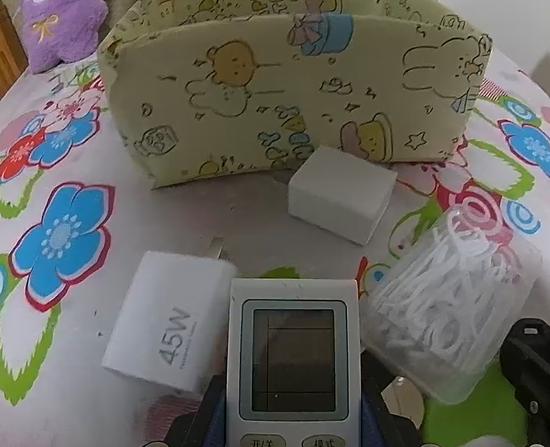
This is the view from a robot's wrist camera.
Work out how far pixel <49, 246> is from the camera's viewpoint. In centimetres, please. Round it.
Somewhere near 19 cm.

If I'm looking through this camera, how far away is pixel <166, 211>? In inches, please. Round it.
That's 8 in.

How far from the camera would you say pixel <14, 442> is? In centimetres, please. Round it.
11 cm.

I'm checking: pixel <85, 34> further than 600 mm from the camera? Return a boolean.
false

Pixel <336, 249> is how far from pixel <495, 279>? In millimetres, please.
Close to 82 mm.

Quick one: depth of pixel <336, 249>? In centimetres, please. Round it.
It's roughly 18 cm from the lens.

